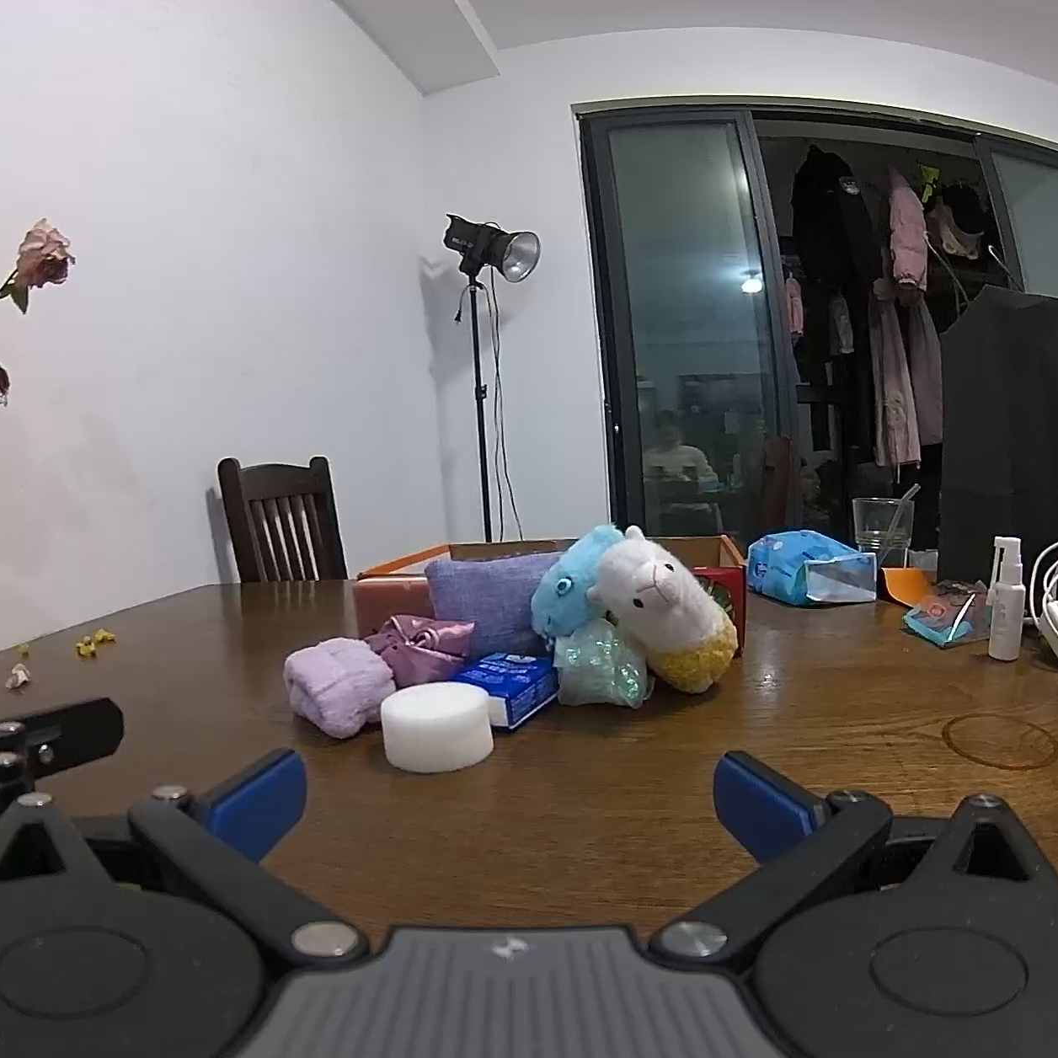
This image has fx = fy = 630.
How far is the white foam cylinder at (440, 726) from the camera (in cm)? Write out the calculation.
Physical size: about 5.6 cm
Endpoints: (383, 733), (489, 721)
Apparent size = sqrt((489 - 383)^2 + (733 - 721)^2) = 107 px
Distance from the camera = focal length * physical size / apparent size = 630 * 5.6 / 107 = 33.0 cm
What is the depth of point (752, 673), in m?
0.425
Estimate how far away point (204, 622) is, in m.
0.727
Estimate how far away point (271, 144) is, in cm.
112.5
